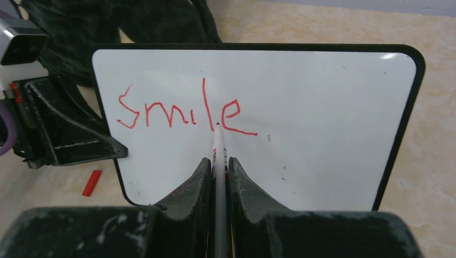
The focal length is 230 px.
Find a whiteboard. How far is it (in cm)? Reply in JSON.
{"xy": [311, 102], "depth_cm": 19.6}
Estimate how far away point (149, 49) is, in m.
0.218
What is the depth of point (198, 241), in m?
0.066
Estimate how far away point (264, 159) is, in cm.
23.2
